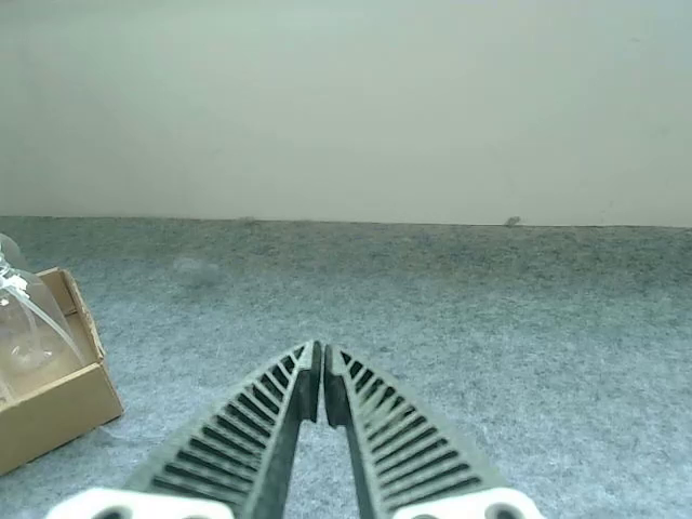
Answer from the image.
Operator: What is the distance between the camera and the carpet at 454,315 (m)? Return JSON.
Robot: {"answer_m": 0.345}
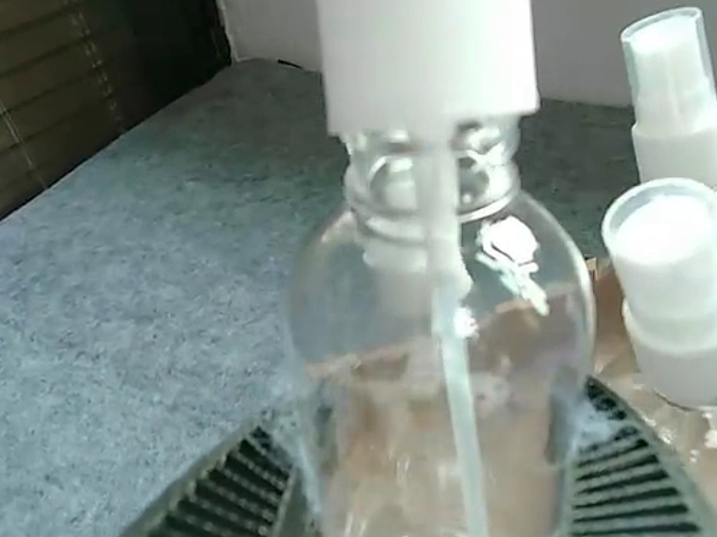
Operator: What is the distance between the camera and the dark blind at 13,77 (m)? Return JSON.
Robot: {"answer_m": 0.477}
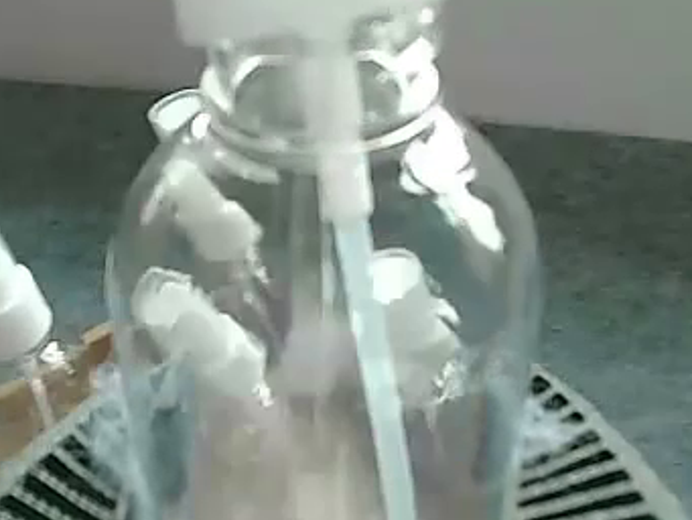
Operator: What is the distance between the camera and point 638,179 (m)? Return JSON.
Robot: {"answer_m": 0.459}
